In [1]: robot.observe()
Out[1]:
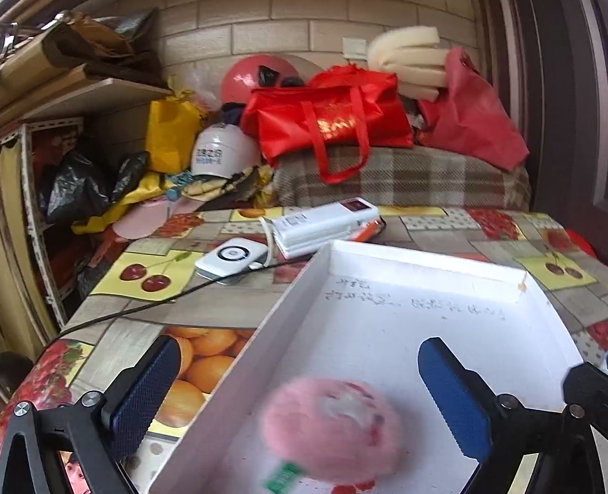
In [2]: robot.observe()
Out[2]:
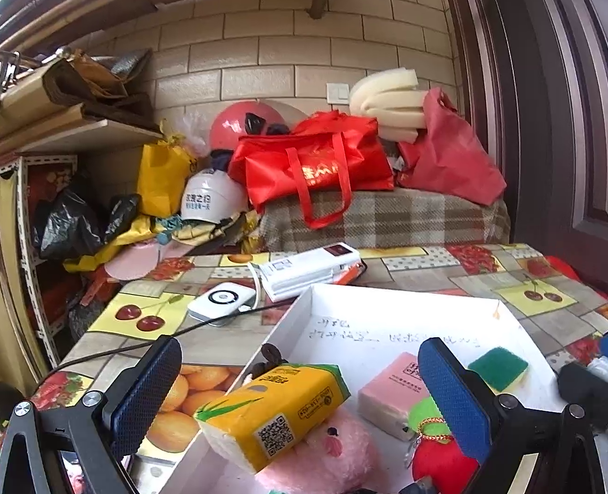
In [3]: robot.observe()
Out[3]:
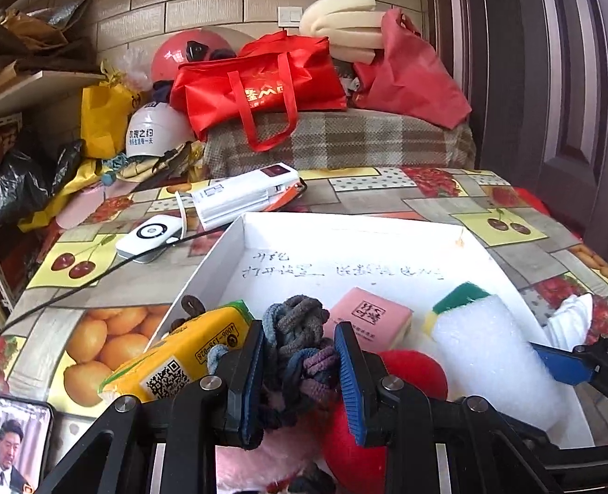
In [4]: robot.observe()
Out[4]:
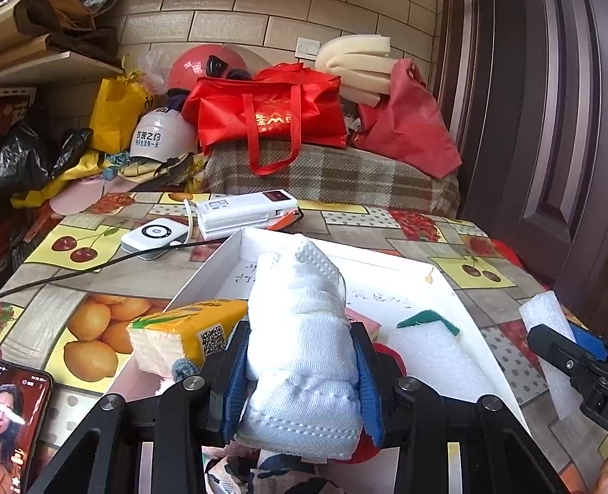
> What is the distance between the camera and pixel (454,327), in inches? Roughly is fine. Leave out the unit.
9
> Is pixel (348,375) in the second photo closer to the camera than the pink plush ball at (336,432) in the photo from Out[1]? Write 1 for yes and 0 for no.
0
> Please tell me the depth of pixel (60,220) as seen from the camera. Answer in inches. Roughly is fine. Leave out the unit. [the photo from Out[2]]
25
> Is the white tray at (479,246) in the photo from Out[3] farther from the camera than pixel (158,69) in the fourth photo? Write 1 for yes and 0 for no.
0
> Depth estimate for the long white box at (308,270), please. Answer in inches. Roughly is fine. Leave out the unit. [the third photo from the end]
16
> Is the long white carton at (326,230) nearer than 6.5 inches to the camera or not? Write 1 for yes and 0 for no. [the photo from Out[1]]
0
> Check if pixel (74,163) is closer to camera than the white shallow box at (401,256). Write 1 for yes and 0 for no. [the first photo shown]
0
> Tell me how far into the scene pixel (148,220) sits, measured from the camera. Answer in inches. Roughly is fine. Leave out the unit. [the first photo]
27
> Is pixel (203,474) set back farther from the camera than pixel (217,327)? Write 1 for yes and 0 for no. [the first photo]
0
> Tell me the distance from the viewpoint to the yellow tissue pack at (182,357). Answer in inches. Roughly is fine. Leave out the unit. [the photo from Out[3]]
4
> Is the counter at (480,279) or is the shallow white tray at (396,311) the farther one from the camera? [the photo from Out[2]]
counter
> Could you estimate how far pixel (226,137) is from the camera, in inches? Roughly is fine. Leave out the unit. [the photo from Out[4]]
24
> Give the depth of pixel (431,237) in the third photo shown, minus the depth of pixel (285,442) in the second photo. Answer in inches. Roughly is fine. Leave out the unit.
7
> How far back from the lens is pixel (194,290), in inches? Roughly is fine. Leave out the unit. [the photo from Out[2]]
16
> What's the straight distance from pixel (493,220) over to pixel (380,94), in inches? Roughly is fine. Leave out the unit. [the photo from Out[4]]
22
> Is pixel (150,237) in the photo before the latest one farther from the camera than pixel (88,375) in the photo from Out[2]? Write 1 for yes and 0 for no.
1
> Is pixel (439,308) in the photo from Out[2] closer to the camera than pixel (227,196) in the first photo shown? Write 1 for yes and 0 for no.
1
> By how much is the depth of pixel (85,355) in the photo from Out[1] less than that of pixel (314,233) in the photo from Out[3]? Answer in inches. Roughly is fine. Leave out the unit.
4
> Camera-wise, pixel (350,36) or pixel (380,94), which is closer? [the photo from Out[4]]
pixel (350,36)
